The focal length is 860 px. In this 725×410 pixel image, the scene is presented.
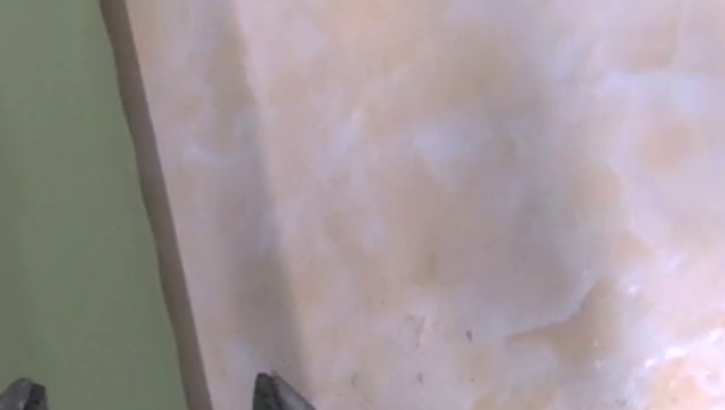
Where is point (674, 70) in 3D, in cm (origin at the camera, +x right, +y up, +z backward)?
(6.8, 2.9, -21.5)

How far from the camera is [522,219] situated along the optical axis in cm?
22.9

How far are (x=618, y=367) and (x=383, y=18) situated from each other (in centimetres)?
10.8

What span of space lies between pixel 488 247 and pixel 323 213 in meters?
0.048

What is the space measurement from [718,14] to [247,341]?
0.148 metres

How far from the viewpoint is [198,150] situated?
0.271 meters

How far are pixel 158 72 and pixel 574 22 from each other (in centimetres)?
12.7

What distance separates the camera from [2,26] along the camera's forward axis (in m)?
0.223

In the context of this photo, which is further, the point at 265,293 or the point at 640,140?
the point at 265,293

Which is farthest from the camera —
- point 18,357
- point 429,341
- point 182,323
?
point 182,323

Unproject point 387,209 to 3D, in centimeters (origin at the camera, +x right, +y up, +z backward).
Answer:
(0.6, -0.2, -24.4)

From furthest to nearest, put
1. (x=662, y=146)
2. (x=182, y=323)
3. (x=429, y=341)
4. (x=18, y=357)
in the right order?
(x=182, y=323) > (x=429, y=341) > (x=662, y=146) > (x=18, y=357)

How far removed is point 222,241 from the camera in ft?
0.876

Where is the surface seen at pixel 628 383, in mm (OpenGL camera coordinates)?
(61, -43, -218)

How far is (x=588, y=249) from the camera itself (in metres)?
0.222

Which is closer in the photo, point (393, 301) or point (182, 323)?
point (393, 301)

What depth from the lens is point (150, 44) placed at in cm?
27.9

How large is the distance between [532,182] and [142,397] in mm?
122

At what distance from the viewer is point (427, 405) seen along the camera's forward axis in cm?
23.9

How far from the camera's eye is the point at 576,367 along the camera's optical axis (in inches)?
8.78

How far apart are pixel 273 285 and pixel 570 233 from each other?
0.279 feet

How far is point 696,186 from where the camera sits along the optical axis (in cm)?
21.3

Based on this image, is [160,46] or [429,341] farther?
[160,46]
